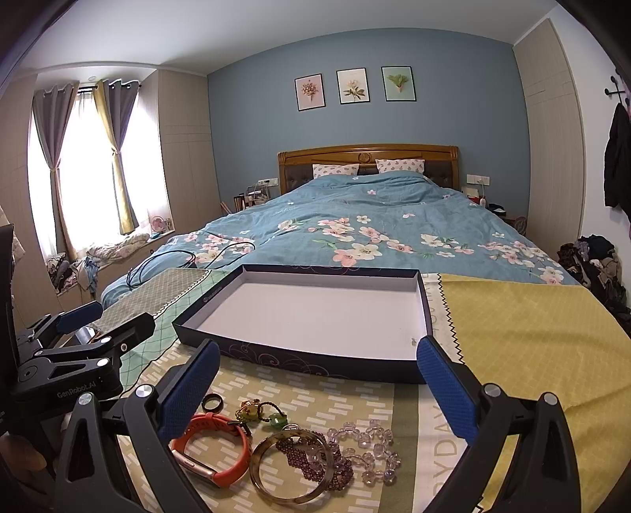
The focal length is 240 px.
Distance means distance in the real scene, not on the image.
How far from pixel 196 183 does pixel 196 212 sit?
0.339m

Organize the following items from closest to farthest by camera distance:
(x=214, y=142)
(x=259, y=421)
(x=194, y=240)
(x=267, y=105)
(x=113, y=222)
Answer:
(x=259, y=421) → (x=194, y=240) → (x=113, y=222) → (x=267, y=105) → (x=214, y=142)

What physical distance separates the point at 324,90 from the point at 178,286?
242.3cm

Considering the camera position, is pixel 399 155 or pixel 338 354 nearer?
pixel 338 354

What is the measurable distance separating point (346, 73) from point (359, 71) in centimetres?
12.5

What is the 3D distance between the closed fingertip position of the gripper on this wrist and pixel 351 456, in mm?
103

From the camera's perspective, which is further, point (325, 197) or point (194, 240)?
point (325, 197)

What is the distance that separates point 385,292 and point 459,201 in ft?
4.623

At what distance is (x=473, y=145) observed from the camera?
1.713 metres

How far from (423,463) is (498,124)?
268.5 cm

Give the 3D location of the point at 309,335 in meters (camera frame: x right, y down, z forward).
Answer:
(-0.008, 0.073, 0.279)

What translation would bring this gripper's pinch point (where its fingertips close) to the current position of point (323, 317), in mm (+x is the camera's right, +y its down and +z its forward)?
(8, 20, 180)

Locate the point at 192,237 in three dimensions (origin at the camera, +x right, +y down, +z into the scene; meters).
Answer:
(-0.622, -0.181, 1.092)

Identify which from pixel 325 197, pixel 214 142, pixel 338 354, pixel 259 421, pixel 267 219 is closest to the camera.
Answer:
pixel 259 421

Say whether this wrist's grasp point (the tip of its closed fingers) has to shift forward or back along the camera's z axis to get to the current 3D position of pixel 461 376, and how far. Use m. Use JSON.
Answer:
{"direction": "back", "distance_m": 0.058}

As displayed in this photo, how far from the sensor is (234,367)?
0.779ft

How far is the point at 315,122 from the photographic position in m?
2.123

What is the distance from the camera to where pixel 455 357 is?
21.3 centimetres

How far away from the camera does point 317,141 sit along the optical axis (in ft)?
7.255

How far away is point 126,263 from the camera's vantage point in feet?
5.504

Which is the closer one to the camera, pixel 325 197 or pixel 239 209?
pixel 325 197

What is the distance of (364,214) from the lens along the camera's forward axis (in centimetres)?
102.3

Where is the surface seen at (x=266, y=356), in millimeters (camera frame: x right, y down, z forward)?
(-49, 82, 228)

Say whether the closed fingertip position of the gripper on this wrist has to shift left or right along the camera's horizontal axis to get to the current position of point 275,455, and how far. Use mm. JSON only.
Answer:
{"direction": "left", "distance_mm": 33}

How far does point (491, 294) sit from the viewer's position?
0.298 meters

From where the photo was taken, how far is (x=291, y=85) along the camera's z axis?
6.521ft

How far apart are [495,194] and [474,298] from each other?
2325 mm
